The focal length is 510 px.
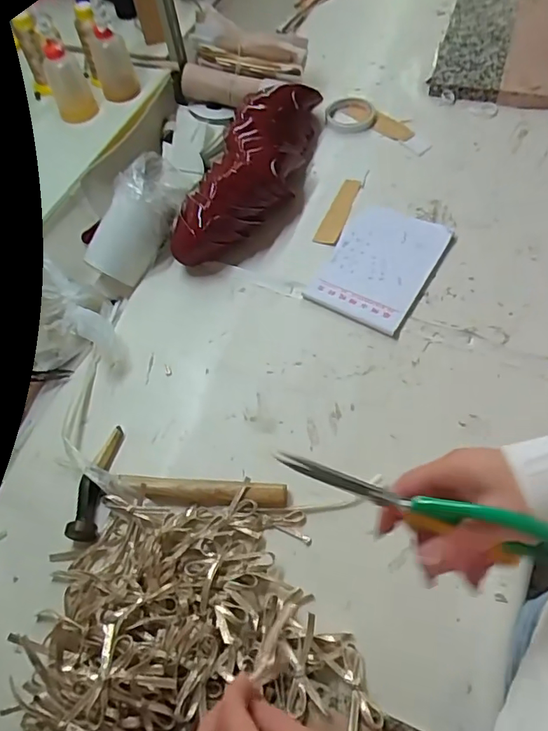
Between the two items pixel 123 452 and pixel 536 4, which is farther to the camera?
pixel 536 4

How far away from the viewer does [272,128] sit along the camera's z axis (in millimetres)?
852

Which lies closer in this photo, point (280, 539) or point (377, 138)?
point (280, 539)

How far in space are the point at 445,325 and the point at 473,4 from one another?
91.9 centimetres

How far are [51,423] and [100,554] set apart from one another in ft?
0.619

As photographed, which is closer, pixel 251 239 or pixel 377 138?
pixel 251 239

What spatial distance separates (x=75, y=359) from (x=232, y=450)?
0.271m

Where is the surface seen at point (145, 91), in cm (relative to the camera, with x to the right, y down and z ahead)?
(-26.5, -56.7, 105.5)

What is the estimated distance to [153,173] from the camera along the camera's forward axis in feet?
2.744

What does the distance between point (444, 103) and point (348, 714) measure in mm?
1004

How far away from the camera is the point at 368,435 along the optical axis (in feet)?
2.067

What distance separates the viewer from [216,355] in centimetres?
70.7

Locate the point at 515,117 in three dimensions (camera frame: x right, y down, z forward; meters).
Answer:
(0.444, -0.455, 0.934)

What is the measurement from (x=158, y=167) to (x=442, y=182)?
47.2 centimetres

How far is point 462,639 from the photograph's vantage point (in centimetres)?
51.0

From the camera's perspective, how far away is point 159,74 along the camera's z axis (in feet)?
3.384

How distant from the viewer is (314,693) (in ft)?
1.542

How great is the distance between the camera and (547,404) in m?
0.622

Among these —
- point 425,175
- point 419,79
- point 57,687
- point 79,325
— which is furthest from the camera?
point 419,79

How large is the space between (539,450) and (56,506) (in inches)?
20.72

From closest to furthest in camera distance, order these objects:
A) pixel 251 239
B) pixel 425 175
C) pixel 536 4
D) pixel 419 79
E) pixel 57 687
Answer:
pixel 57 687 → pixel 251 239 → pixel 425 175 → pixel 419 79 → pixel 536 4

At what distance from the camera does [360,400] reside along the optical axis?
65.5 cm

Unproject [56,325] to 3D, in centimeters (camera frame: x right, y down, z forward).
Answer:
(-31.1, -5.7, 72.8)
